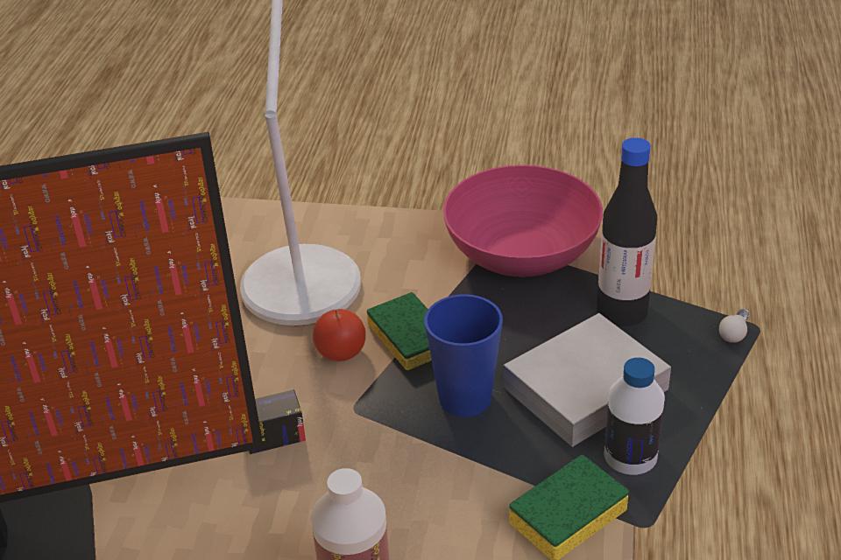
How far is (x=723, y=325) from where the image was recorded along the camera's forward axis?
4.555 ft

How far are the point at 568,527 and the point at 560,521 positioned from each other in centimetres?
1.0

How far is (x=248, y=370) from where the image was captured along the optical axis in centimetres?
112.4

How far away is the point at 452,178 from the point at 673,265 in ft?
2.006

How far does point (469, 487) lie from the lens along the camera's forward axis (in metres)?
1.246

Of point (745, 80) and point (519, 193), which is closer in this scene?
point (519, 193)

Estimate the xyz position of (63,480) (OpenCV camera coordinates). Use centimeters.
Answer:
(-33.5, 18.9, 114.9)

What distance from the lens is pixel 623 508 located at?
47.51 inches

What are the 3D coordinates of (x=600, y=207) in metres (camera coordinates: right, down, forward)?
(0.221, -0.089, 1.502)

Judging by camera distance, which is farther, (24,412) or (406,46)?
(406,46)

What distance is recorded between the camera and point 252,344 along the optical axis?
1.431 m

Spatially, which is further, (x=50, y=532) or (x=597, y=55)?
(x=597, y=55)

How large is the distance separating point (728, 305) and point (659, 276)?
16.9 cm

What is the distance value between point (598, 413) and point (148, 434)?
18.19 inches

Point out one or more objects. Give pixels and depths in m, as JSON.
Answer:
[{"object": "box", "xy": [576, 376], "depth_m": 1.316}, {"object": "bottle", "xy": [634, 419], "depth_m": 1.202}]

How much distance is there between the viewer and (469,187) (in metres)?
1.567

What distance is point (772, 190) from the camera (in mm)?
2936

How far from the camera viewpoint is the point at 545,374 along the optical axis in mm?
1321
